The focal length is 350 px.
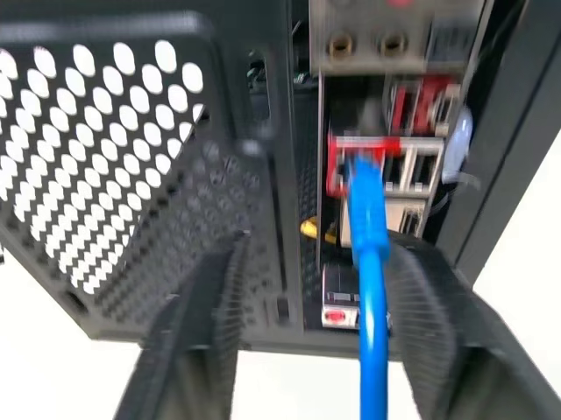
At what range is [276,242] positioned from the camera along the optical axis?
0.462 feet

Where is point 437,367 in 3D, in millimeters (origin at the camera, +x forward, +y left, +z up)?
(63, -30, -29)

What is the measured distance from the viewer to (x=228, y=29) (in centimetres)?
9.0

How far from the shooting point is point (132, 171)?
0.419 ft

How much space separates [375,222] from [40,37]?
0.108 meters

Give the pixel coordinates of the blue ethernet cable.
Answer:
(367, 262)

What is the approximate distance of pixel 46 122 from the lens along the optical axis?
0.391 feet

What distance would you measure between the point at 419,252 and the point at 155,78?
8.8cm

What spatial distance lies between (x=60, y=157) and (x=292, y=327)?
0.427 feet

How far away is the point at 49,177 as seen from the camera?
0.444 feet

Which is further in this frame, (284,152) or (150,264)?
(150,264)

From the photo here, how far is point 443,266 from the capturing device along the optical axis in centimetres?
7.1

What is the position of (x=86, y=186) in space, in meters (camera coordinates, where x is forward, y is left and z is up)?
(0.136, 0.075, 0.009)

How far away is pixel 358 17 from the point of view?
8.2 cm

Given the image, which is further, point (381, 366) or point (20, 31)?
point (20, 31)

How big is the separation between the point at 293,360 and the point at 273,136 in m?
0.134

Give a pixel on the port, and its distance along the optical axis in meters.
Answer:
[341, 165], 0.108 meters

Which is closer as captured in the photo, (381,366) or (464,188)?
(381,366)

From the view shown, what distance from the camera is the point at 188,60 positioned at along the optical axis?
9.7 centimetres
